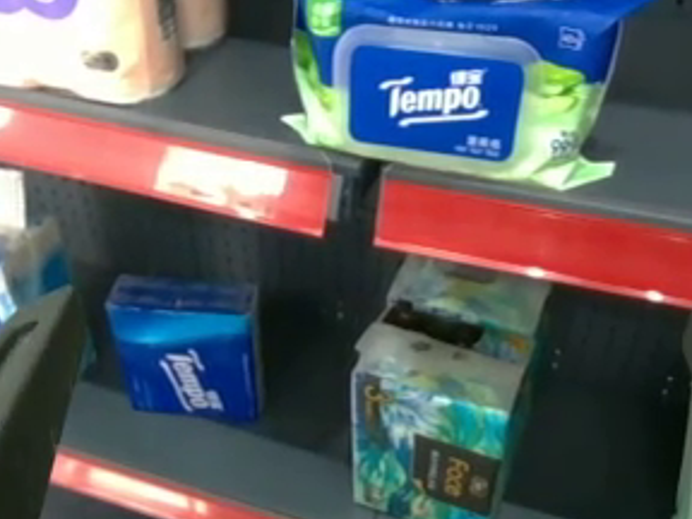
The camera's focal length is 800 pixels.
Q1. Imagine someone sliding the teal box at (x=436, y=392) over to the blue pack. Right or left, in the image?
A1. left

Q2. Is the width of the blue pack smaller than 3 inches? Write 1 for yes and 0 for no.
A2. 0

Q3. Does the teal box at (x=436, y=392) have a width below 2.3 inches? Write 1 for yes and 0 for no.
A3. 0

